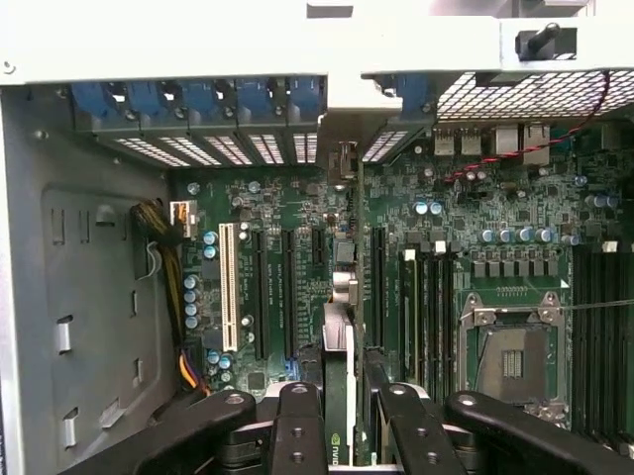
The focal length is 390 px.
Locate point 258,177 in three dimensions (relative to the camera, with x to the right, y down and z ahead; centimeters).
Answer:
(-4.0, -4.4, 26.8)

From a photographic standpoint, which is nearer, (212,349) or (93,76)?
(93,76)

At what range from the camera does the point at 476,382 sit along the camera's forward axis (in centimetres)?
27.3

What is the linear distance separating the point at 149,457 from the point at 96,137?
5.54 inches

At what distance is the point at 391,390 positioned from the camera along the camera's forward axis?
109 mm

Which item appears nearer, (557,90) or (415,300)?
(557,90)

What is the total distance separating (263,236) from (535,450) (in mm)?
204

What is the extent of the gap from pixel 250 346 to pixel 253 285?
0.141 feet

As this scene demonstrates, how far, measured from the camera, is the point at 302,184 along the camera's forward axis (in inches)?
10.59

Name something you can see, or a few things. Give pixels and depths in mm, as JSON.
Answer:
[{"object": "motherboard", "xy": [514, 197], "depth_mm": 271}]

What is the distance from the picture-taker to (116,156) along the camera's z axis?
195mm

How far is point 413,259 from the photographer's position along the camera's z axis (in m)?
0.251

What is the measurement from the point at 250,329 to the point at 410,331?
111 millimetres

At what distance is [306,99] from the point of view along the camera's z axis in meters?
0.151

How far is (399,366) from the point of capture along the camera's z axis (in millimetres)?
271

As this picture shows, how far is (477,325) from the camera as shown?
0.269 meters

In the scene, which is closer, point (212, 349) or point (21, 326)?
point (21, 326)

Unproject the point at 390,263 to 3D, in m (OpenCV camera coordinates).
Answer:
(0.052, 0.015, 0.271)
